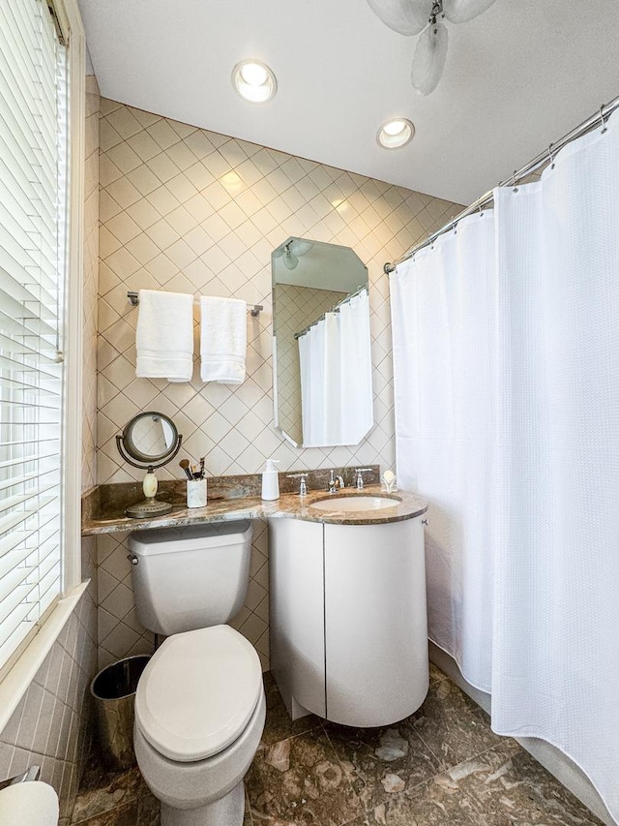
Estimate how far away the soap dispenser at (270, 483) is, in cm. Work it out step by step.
Opposite edges: (270, 458), (270, 501)
Actual size ~ 18.7 cm
Size in pixels = 501 - 458 = 43 px
Focal length ~ 340 px
Depth = focal length * actual size / size in pixels = 340 * 18.7 / 43 = 147.9 cm
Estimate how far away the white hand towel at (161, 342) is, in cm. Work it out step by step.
Opposite edges: (168, 291), (168, 381)
Actual size ~ 36.5 cm
Size in pixels = 381 - 291 = 90 px
Depth = focal length * actual size / size in pixels = 340 * 36.5 / 90 = 137.9 cm
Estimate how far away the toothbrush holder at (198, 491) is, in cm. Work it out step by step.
Opposite edges: (198, 479), (198, 508)
Actual size ~ 11.7 cm
Size in pixels = 508 - 479 = 29 px
Depth = focal length * actual size / size in pixels = 340 * 11.7 / 29 = 137.2 cm
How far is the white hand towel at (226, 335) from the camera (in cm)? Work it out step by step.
Opposite edges: (224, 298), (224, 384)
Actual size ~ 37.4 cm
Size in pixels = 384 - 298 = 86 px
Depth = focal length * actual size / size in pixels = 340 * 37.4 / 86 = 147.9 cm
